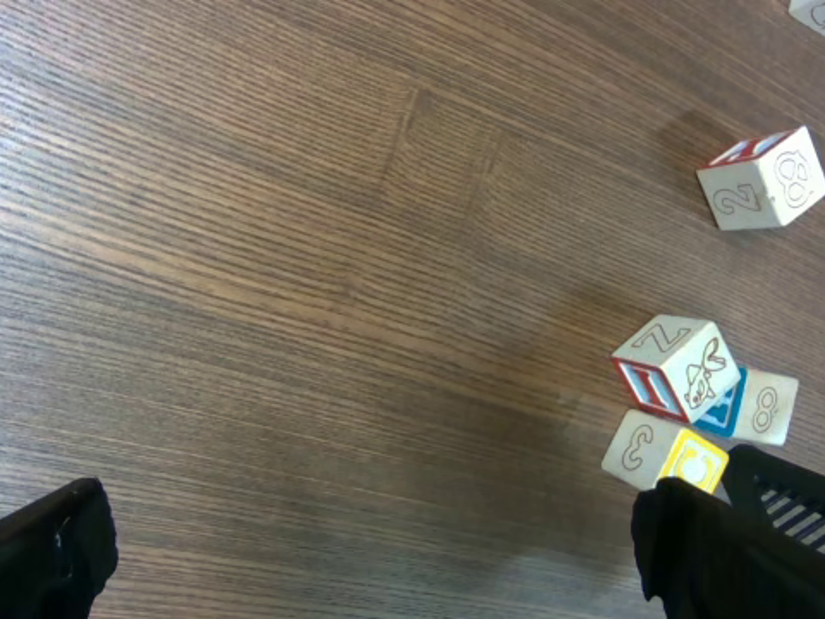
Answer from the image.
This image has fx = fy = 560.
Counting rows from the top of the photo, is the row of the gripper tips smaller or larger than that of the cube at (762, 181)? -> Larger
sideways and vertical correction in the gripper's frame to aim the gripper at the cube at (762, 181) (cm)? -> Right: 14.9 cm and up: 2.3 cm
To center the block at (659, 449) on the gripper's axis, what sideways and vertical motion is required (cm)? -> Right: 11.0 cm and down: 7.4 cm
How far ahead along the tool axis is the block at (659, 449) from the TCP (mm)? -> 103 mm
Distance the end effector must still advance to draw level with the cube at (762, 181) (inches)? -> 5.8 in
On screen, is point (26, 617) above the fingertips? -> No
